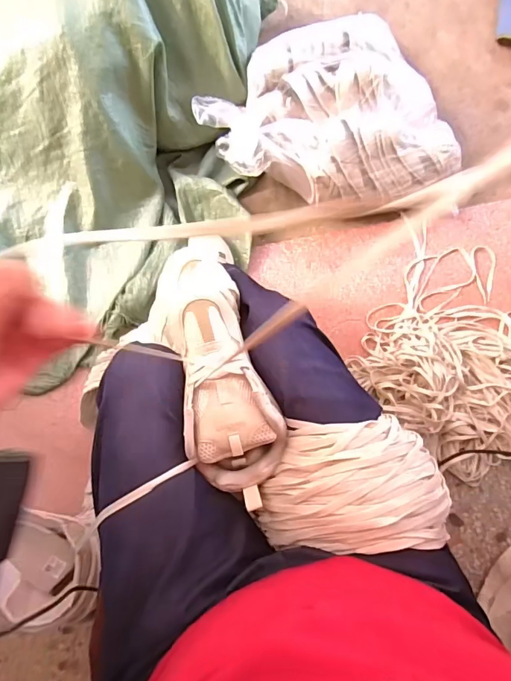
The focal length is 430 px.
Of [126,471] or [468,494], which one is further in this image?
[468,494]

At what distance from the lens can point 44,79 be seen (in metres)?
0.758

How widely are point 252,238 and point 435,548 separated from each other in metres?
0.672

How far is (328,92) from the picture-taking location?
0.841 meters

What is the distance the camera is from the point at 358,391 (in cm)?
47.4

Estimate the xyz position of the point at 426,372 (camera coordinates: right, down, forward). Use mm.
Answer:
(319, 61, 802)

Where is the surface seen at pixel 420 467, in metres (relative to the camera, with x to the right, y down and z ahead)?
(0.160, 0.123, 0.417)

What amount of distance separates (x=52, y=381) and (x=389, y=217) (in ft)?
2.621

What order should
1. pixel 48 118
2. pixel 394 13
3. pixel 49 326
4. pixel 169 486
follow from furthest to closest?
pixel 394 13 > pixel 48 118 > pixel 169 486 > pixel 49 326

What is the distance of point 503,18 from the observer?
1.055 meters

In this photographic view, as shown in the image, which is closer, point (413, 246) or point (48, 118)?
point (48, 118)

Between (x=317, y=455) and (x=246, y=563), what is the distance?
0.130 meters

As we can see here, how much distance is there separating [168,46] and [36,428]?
79.1cm

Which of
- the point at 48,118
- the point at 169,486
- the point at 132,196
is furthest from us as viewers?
the point at 132,196

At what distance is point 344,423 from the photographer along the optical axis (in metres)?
0.424

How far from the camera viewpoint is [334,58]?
2.757 feet

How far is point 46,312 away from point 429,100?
0.953m

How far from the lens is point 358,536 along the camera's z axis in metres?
0.396

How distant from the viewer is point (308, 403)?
437 millimetres

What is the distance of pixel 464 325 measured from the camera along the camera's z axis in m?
0.893

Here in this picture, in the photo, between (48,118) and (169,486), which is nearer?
(169,486)

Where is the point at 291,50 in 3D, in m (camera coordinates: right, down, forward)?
(0.071, -0.573, 0.847)

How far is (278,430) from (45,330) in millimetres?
243
